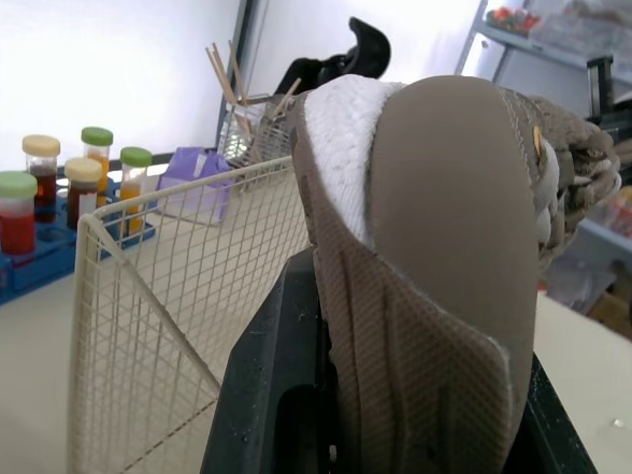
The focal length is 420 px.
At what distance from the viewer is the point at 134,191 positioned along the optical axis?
19.61 inches

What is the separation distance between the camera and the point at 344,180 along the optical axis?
0.196 ft

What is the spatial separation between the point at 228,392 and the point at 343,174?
35 millimetres

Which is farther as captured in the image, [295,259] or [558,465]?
[295,259]

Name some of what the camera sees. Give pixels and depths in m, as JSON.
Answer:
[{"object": "blue rack", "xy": [16, 268], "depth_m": 0.402}]

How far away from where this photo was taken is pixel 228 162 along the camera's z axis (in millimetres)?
705

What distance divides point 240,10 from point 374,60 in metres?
0.333

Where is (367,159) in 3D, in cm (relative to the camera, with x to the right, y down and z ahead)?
(0.8, -1.2, 6.2)

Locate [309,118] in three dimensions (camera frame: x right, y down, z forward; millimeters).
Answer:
(-1, -18, 64)

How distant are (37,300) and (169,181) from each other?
0.235 m

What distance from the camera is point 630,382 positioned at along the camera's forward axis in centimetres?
60.0

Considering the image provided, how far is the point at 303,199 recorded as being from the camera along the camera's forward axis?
0.211 ft

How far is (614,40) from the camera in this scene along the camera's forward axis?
1199 millimetres

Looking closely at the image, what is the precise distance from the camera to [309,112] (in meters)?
0.065

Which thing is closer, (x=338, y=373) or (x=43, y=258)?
(x=338, y=373)

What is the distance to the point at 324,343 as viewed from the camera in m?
0.063

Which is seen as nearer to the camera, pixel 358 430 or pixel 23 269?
pixel 358 430

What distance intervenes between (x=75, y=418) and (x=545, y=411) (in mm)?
259
